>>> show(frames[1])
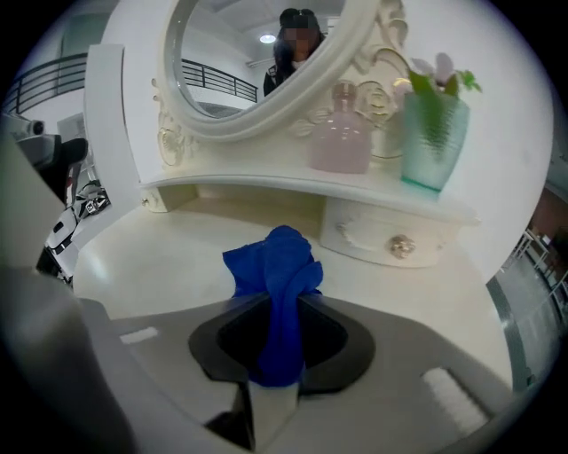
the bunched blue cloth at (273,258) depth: 115 millimetres
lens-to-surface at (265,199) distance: 284 millimetres
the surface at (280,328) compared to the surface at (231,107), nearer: the surface at (280,328)
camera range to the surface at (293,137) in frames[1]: 207 millimetres
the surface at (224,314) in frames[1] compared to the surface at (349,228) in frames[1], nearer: the surface at (224,314) in frames[1]
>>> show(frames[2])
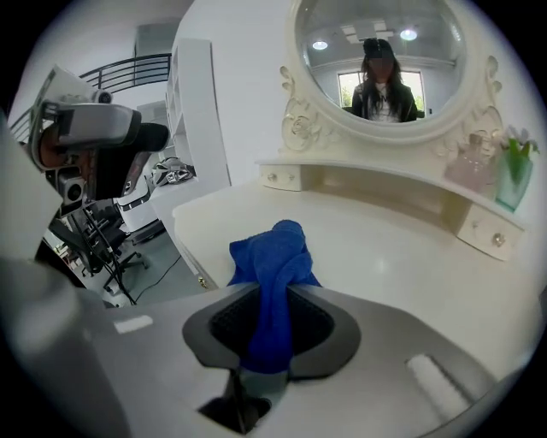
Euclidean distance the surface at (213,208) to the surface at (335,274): 328 millimetres
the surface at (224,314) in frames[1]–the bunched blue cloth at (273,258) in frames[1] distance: 60 millimetres
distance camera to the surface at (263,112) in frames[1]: 184 millimetres
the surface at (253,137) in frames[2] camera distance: 623 millimetres
